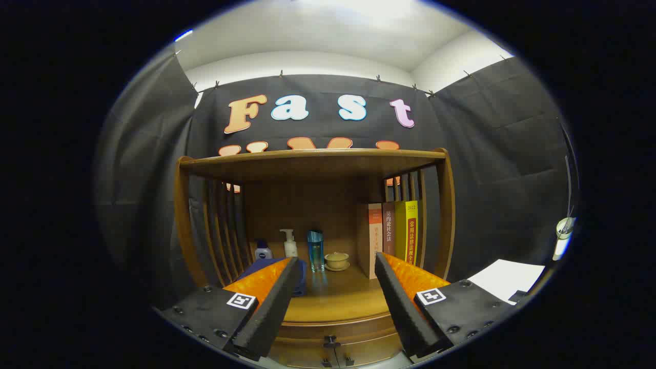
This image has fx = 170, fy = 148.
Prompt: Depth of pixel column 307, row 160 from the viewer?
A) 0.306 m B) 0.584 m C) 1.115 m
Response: A) 0.306 m

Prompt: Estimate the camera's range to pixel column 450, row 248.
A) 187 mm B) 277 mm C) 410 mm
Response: B) 277 mm

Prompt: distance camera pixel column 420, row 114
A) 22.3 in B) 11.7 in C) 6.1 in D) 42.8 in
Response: D) 42.8 in

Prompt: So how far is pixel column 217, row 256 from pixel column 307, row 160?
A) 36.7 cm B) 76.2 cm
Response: A) 36.7 cm

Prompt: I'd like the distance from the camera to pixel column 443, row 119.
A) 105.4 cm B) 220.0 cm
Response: A) 105.4 cm

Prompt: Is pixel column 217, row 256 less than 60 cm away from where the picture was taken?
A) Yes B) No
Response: A) Yes

